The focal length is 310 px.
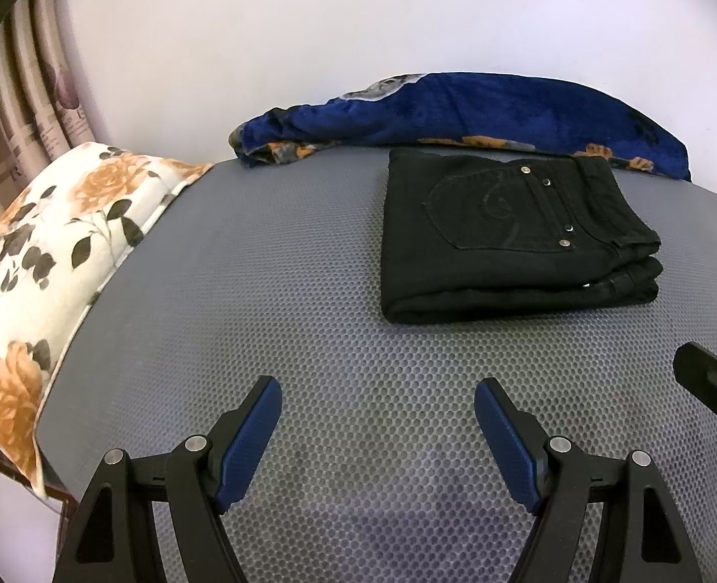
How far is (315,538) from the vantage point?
0.470 ft

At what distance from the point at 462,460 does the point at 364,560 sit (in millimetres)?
85

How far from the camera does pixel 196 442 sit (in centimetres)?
7.1

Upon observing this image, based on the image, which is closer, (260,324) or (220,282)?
(260,324)

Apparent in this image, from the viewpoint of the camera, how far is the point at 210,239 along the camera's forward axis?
363 millimetres

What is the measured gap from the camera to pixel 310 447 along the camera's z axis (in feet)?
0.605

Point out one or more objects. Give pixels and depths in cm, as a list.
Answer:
- black pants [506,238]: 24.2 cm
- grey dotted mat [295,319]: 25.5 cm
- rumpled blue blanket [455,107]: 35.9 cm

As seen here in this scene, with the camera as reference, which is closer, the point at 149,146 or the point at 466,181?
the point at 466,181

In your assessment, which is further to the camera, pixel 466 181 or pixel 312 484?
pixel 466 181

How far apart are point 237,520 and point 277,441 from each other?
66 mm

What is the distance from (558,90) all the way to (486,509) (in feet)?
1.667

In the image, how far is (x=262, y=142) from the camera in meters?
0.457

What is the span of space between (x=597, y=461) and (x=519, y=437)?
0.026 m

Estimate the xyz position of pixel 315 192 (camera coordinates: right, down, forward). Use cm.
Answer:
(-5.6, -12.7, 38.6)

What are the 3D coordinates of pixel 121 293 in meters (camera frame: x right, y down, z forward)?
(-0.324, 0.001, 0.335)

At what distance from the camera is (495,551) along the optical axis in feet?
0.388

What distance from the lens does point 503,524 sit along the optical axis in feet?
0.420

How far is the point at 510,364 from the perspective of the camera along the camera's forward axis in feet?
0.641
